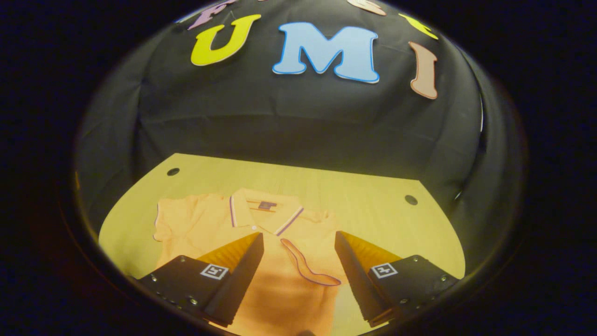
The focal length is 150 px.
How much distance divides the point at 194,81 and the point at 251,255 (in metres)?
0.711

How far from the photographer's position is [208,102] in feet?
1.460

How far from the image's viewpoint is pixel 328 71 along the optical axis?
366 mm

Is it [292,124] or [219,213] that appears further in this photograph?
[292,124]

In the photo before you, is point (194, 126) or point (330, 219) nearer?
point (330, 219)

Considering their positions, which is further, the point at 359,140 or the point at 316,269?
the point at 359,140

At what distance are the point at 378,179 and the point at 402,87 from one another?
0.393 m

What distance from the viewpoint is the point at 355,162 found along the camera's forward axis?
0.505 m

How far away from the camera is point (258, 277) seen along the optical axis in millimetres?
180

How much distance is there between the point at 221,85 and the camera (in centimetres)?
40.8

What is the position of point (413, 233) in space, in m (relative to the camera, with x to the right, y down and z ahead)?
(0.293, 0.178, 0.268)

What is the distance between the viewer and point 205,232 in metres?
0.236

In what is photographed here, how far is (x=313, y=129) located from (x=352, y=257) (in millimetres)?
444

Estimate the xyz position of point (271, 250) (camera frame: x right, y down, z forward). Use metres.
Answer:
(-0.051, 0.163, 0.235)

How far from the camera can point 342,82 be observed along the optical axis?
0.380 m

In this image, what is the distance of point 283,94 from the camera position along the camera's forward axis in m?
0.423

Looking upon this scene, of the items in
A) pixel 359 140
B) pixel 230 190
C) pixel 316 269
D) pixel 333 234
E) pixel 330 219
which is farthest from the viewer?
pixel 359 140

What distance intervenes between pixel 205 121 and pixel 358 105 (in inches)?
22.67

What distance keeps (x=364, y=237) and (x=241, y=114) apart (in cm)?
56.0

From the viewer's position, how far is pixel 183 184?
35.6 cm

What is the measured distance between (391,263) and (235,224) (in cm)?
28.8

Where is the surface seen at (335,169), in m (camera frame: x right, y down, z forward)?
(0.130, -0.012, 0.525)

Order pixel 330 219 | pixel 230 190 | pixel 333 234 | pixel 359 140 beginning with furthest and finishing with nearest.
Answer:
pixel 359 140 → pixel 230 190 → pixel 330 219 → pixel 333 234
